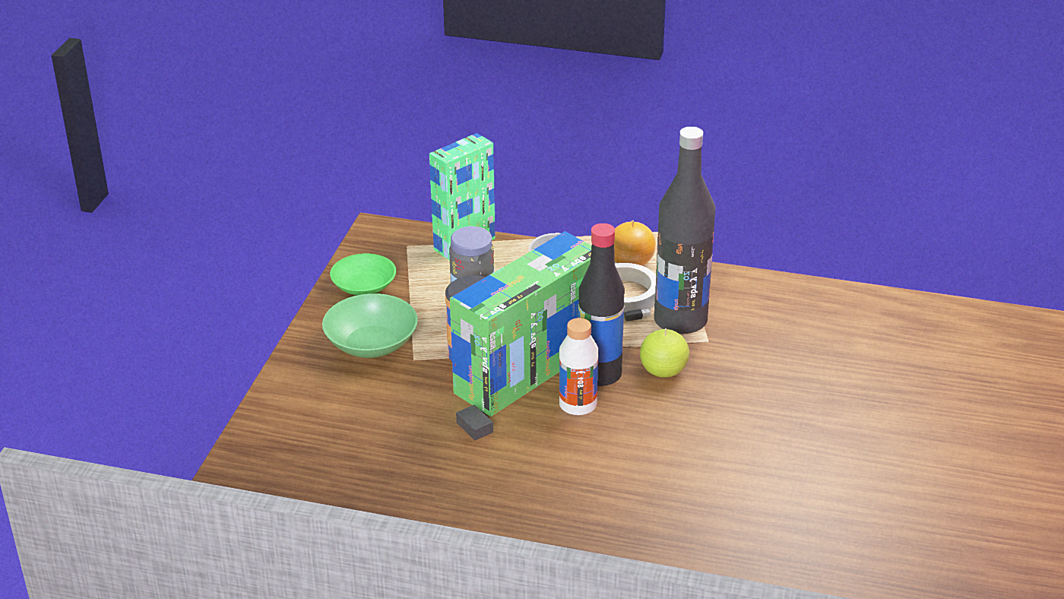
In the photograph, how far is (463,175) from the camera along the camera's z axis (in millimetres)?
2430

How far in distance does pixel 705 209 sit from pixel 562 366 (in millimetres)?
290

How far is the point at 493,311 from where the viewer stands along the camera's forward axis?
6.965 ft

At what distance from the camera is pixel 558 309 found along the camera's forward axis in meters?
2.212

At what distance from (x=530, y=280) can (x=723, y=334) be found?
326 mm

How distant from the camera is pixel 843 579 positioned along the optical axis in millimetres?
1960

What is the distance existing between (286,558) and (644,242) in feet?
3.179

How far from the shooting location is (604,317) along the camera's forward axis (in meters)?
2.187

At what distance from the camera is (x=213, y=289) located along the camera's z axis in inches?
159.68

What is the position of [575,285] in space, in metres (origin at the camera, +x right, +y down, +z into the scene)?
(0.058, -0.019, 2.217)

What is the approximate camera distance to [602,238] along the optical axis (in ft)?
6.996

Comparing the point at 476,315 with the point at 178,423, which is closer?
the point at 476,315

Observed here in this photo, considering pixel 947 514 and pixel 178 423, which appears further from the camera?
pixel 178 423

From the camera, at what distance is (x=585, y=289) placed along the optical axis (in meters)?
2.179

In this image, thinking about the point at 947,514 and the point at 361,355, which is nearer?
the point at 947,514

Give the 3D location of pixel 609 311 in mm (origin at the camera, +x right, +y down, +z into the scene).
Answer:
(101, 15, 2183)

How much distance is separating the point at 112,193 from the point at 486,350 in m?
2.521
